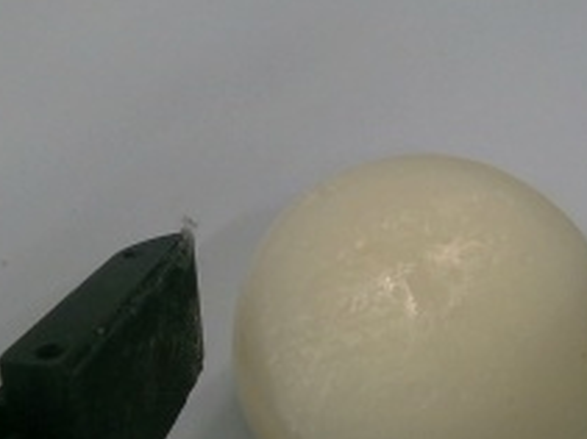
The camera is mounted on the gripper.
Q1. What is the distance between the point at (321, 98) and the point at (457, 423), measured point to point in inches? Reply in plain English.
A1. Between the point at (321, 98) and the point at (457, 423), the distance is 3.9 inches.

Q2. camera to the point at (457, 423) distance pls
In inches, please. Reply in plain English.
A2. The camera sees the point at (457, 423) at a depth of 3.4 inches.

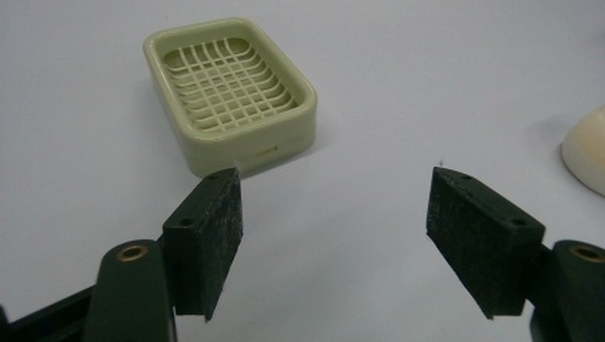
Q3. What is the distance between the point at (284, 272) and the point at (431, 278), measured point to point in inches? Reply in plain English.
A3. Between the point at (284, 272) and the point at (431, 278), the distance is 2.9 inches.

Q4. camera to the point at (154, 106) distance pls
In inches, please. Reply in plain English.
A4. The camera sees the point at (154, 106) at a depth of 8.6 inches.

